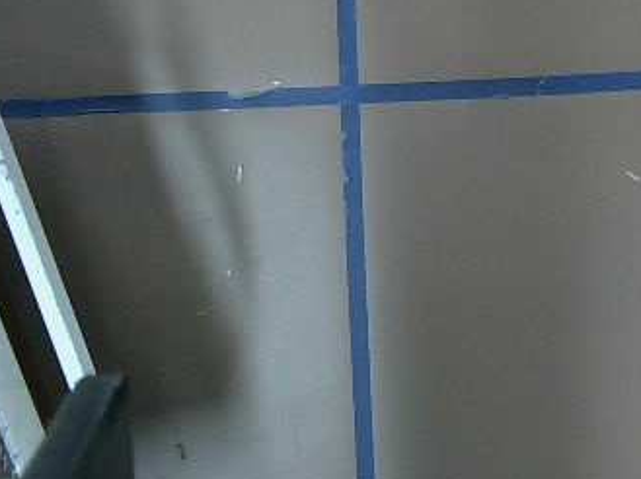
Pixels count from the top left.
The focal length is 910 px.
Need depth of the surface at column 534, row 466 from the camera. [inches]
Approx. 19.8 inches

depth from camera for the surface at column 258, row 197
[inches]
Approx. 18.9 inches

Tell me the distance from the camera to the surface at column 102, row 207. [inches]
Approx. 19.1 inches

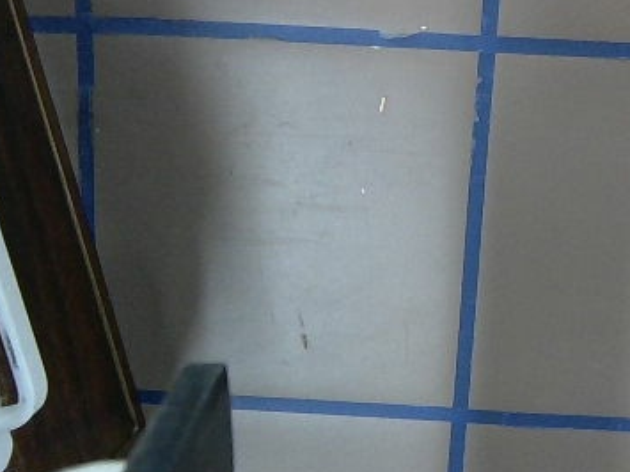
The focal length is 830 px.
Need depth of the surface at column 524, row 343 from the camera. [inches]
Approx. 20.2 inches

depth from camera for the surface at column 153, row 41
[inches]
Approx. 19.5 inches

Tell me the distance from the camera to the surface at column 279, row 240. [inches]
Approx. 20.4 inches

